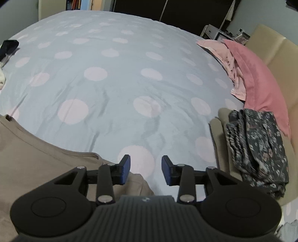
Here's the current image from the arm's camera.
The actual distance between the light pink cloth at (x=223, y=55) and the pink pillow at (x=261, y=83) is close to 38.4 cm.
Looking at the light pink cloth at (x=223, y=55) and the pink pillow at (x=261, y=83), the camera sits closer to the pink pillow.
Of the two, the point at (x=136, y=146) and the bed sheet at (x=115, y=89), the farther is the bed sheet at (x=115, y=89).
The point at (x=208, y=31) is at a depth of 136.1 cm.
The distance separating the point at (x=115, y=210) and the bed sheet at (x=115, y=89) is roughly 34.4 cm.
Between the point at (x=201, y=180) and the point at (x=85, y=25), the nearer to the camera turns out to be the point at (x=201, y=180).
